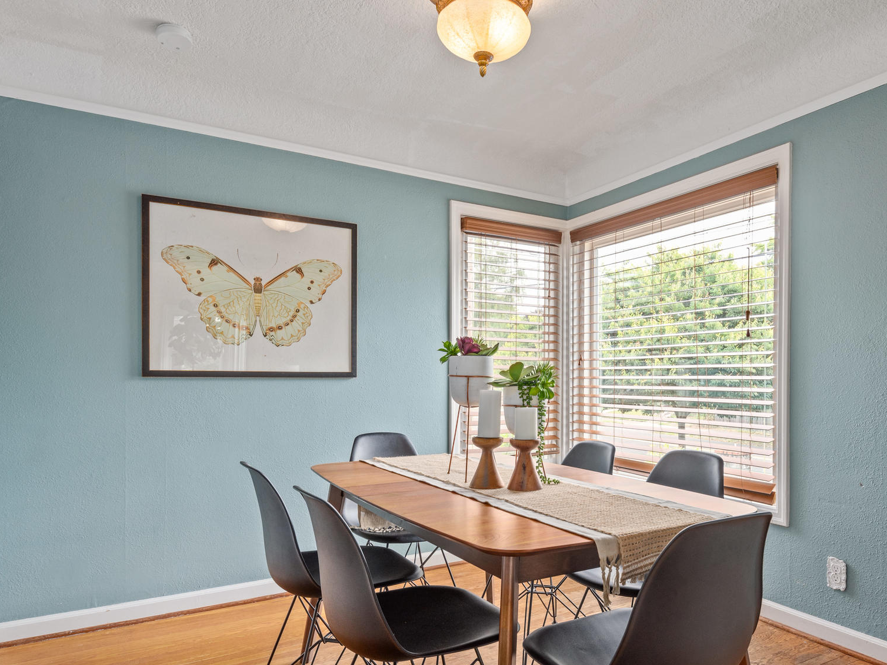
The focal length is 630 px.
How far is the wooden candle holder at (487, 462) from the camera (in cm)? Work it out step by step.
Endpoints: (486, 437), (486, 489)
True span ≈ 17.3 cm
Span in the image = 489 - 437 = 52 px
Depth = focal length × true span / span in the image = 630 × 17.3 / 52 = 209.6 cm
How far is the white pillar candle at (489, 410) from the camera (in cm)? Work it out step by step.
Endpoints: (490, 389), (488, 437)
True span ≈ 16.0 cm
Span in the image = √((490 - 488)² + (437 - 389)²) = 48 px
Depth = focal length × true span / span in the image = 630 × 16.0 / 48 = 210.0 cm
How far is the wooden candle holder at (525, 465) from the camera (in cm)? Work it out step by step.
Endpoints: (526, 439), (524, 491)
True span ≈ 17.2 cm
Span in the image = √((526 - 524)² + (491 - 439)²) = 52 px
Depth = focal length × true span / span in the image = 630 × 17.2 / 52 = 208.4 cm
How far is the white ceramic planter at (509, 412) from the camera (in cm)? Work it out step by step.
Endpoints: (507, 386), (513, 434)
True span ≈ 16.5 cm
Span in the image = √((513 - 507)² + (434 - 386)²) = 48 px
Depth = focal length × true span / span in the image = 630 × 16.5 / 48 = 216.6 cm
